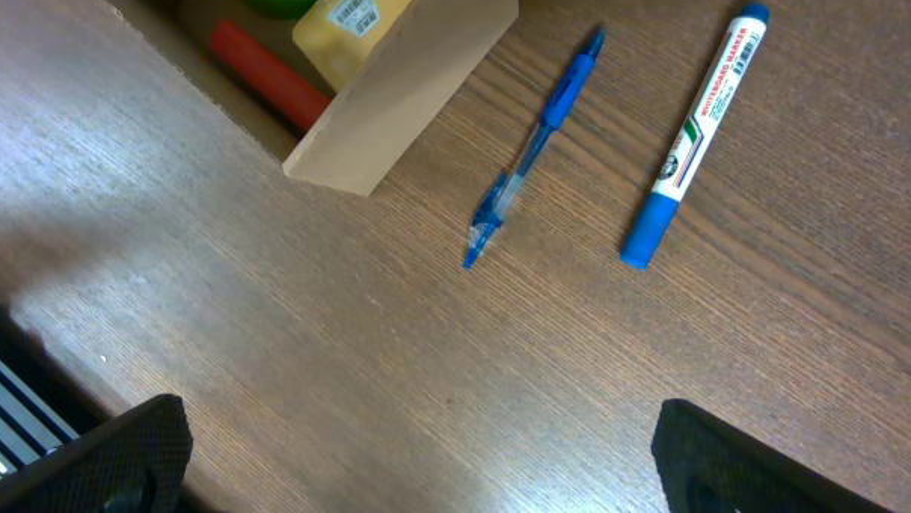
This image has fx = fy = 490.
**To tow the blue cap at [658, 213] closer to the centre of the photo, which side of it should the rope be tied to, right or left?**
left

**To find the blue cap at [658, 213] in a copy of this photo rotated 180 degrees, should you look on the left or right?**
left

